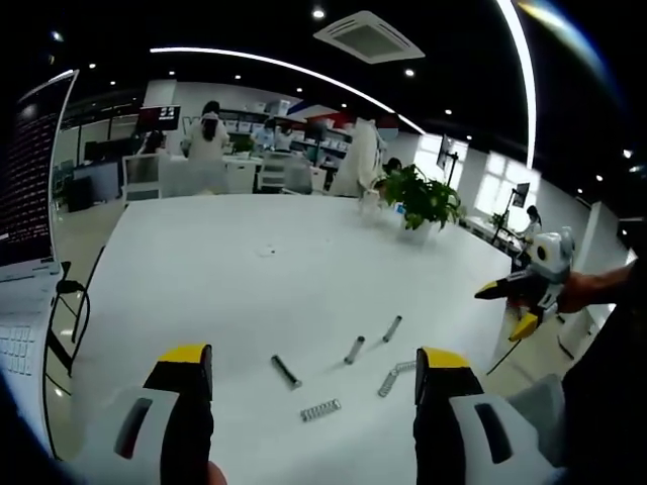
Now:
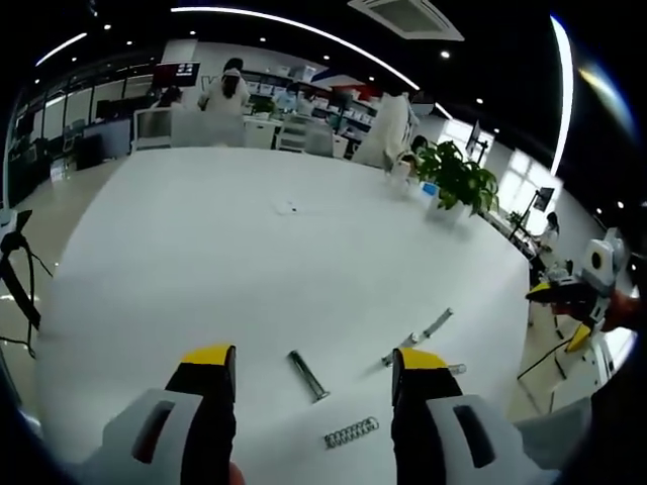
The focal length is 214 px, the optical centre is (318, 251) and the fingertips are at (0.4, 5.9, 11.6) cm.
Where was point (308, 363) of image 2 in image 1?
[286, 363]
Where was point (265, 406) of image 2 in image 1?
[251, 399]
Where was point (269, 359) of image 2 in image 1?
[255, 363]
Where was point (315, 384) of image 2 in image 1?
[293, 377]
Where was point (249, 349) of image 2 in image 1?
[236, 357]
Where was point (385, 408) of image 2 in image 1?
[348, 394]
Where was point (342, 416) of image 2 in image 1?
[313, 398]
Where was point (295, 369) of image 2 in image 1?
[277, 367]
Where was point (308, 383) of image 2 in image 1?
[288, 377]
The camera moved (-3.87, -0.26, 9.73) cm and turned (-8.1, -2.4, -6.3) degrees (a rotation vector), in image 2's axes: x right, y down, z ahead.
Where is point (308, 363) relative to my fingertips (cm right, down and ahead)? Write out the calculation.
Match in image 1: (286, 363)
Lens distortion: too large to triangulate
Estimated depth ≈ 20.6 cm
Right of the camera ≈ -1.0 cm
Down from the camera ≈ 11.9 cm
Offset = (right, down, depth) - fingertips = (-1.0, 11.9, 20.6) - (0.4, 5.9, 11.6) = (-1.4, 6.0, 9.0) cm
Would the fingertips close on that exact spot? no
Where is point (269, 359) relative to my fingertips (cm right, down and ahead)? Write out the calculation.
Match in image 1: (255, 363)
Lens distortion: too large to triangulate
Estimated depth ≈ 19.7 cm
Right of the camera ≈ -5.0 cm
Down from the camera ≈ 11.1 cm
Offset = (right, down, depth) - fingertips = (-5.0, 11.1, 19.7) - (0.4, 5.9, 11.6) = (-5.4, 5.2, 8.1) cm
Would the fingertips close on that exact spot? no
